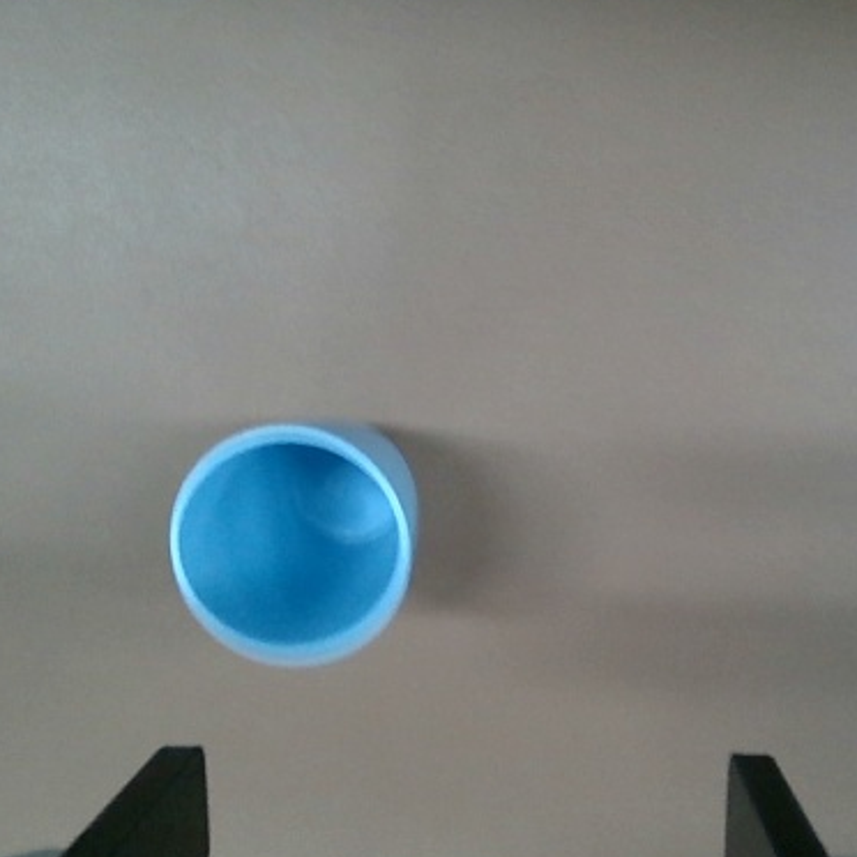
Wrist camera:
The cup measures eight centimetres across.
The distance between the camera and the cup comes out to thirty-seven centimetres.
